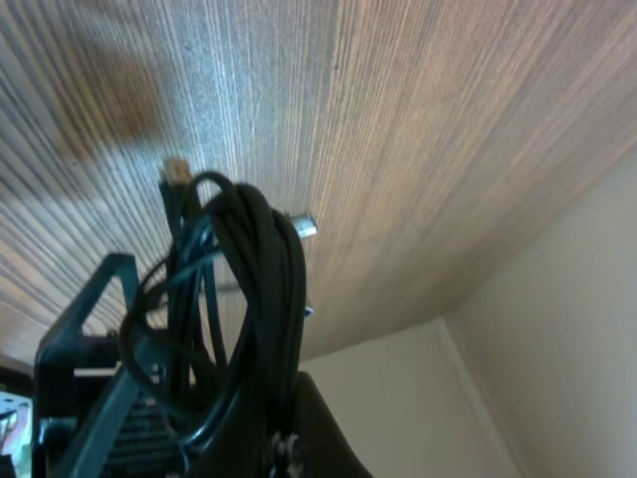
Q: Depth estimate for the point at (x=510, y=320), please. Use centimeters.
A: 81.8 cm or so.
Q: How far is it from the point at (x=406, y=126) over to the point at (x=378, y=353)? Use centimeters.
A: approx 77.7 cm
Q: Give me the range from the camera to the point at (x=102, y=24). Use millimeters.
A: Around 173 mm.
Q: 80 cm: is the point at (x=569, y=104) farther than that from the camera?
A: no
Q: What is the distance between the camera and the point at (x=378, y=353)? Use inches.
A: Around 39.7 in.
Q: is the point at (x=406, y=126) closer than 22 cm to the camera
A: no
